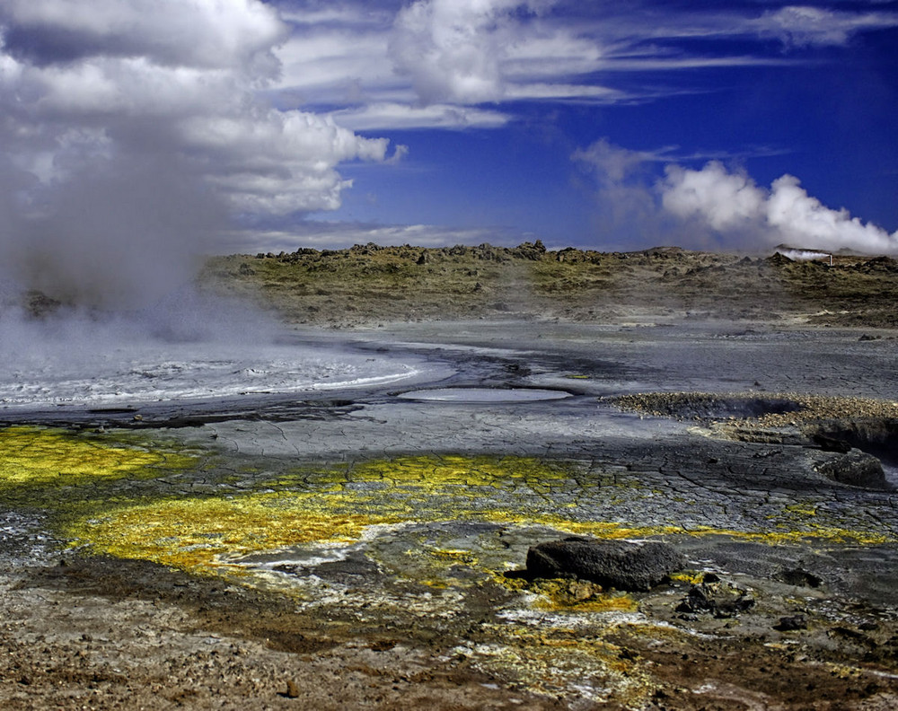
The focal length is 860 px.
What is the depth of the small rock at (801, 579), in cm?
479.7
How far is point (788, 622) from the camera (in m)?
4.047
